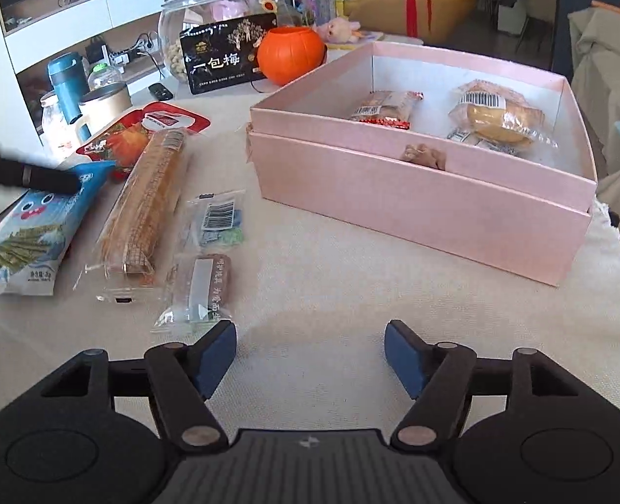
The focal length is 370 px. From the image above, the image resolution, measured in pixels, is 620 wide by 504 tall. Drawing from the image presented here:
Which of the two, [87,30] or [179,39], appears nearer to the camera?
[179,39]

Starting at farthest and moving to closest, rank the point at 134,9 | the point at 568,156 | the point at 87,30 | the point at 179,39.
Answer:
the point at 134,9, the point at 87,30, the point at 179,39, the point at 568,156

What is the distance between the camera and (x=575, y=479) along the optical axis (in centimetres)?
3.7

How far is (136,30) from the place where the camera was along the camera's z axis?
1.812 m

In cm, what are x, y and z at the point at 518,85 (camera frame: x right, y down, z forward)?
(19.0, -14.9, 26.9)

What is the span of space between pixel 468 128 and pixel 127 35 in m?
2.359

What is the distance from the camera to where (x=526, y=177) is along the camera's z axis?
0.145 meters

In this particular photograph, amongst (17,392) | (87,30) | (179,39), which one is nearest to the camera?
(17,392)

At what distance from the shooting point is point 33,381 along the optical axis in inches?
6.00

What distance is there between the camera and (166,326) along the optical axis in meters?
0.178

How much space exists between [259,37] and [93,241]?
73.3cm

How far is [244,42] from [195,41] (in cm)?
11.8

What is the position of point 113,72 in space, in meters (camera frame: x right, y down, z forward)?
(-0.454, -0.412, 0.684)

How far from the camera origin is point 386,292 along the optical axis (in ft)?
0.599

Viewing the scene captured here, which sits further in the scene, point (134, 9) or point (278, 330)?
point (134, 9)

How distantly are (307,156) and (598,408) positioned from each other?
185 millimetres

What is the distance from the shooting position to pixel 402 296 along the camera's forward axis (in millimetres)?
180

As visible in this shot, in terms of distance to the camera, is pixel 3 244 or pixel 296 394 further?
pixel 3 244

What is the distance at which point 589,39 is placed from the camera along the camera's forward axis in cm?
99.8

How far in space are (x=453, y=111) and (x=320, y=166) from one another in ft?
0.370

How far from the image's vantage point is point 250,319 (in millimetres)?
178

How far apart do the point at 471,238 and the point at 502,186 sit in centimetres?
3.6

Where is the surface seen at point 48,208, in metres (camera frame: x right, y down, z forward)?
(-0.213, -0.034, 0.242)
